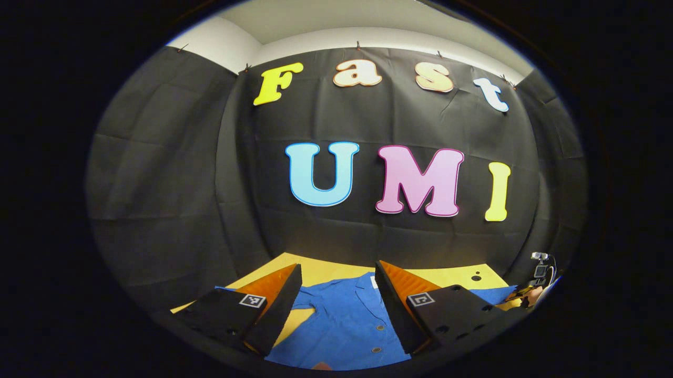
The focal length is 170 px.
Query: which of the yellow tabletop near (452,275) and the spot at (224,215) does the camera see from farther away
Result: The spot at (224,215).
Query: which of the spot at (369,95) and the spot at (312,240) does the camera see from farther away
Result: The spot at (312,240).
Query: Find the distance between the spot at (375,105) and the camera. Report lengths in inches.
Result: 24.1 inches.
